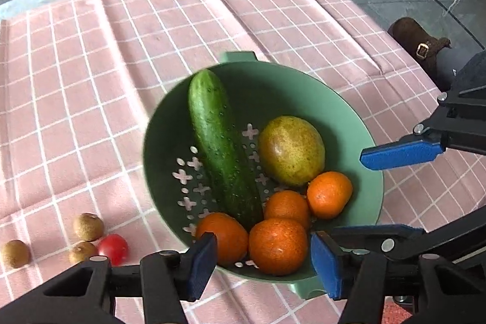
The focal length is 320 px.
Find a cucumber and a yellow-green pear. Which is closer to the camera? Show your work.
Cucumber: at (219, 146), depth ≈ 25.1 cm
Yellow-green pear: at (290, 150), depth ≈ 27.7 cm
Depths: 25.1 < 27.7
Closer to the camera: cucumber
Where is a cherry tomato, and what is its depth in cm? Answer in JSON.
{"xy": [113, 248], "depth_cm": 23.5}
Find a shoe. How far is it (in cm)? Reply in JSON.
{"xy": [420, 47], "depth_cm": 66.6}
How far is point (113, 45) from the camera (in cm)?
36.1
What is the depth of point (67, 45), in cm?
34.7
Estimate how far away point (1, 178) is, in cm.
24.8
